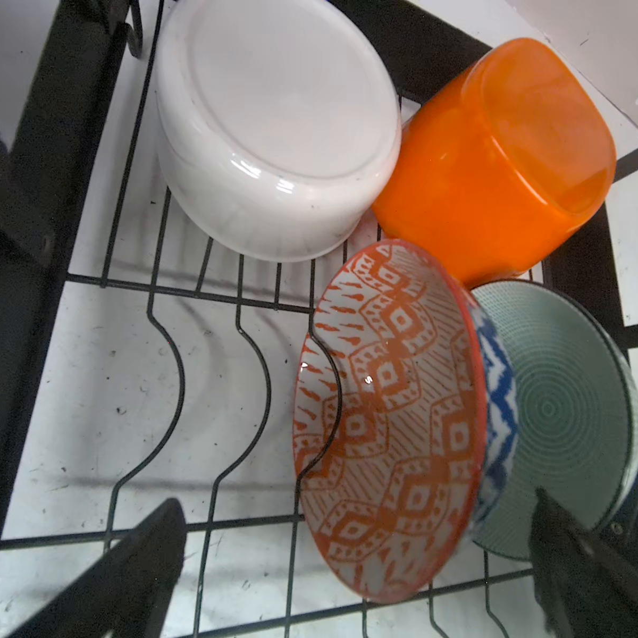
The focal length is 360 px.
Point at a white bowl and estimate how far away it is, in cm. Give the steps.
Location: (273, 127)
Endpoints: (162, 131), (400, 131)
Size in pixels = 400 - 162 = 238 px
Real size ≈ 9.8 cm
Distance = focal length × real size / size in pixels = 360 × 9.8 / 238 = 14.8 cm
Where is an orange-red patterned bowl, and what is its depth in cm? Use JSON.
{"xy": [388, 420], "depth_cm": 15.6}
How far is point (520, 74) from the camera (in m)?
0.166
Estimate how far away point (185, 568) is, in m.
0.155
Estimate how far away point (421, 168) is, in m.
0.178
